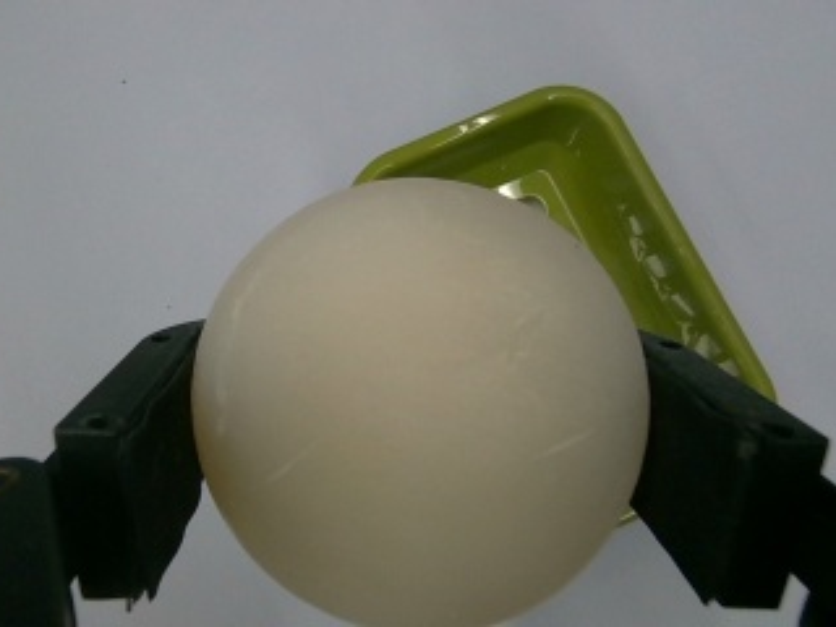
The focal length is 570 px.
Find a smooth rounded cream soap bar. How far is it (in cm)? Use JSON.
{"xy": [421, 403], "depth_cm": 7.4}
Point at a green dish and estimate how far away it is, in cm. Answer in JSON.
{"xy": [544, 150], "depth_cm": 19.6}
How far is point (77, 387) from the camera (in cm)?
20.9
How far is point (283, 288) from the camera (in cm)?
7.8
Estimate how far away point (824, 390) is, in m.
0.192
